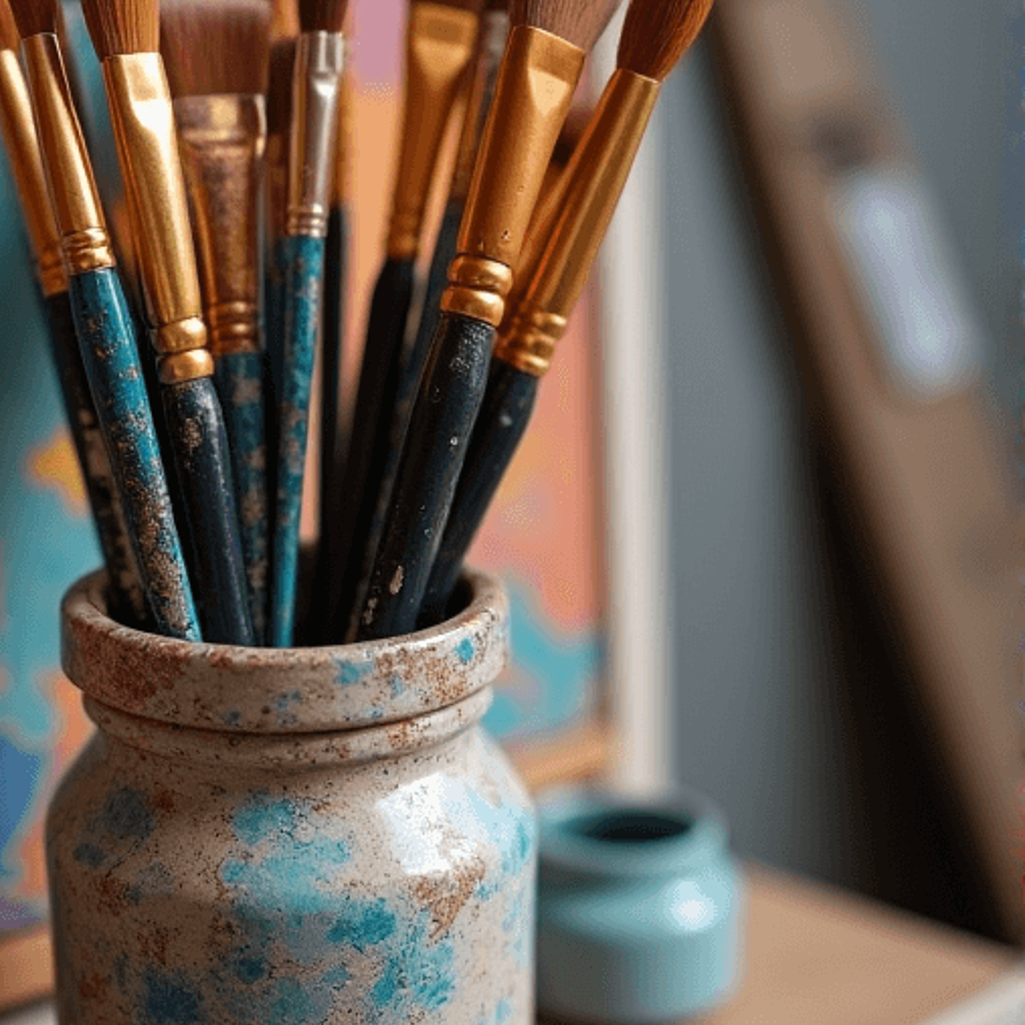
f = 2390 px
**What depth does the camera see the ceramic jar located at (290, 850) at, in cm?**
42.7 centimeters

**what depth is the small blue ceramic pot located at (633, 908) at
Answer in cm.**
55.1 centimeters

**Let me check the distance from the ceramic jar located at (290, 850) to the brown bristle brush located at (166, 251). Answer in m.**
0.110 meters

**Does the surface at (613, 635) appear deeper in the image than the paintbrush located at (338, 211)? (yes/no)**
yes

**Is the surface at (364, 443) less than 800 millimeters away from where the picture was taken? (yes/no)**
yes

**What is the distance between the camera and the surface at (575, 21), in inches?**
17.5 inches

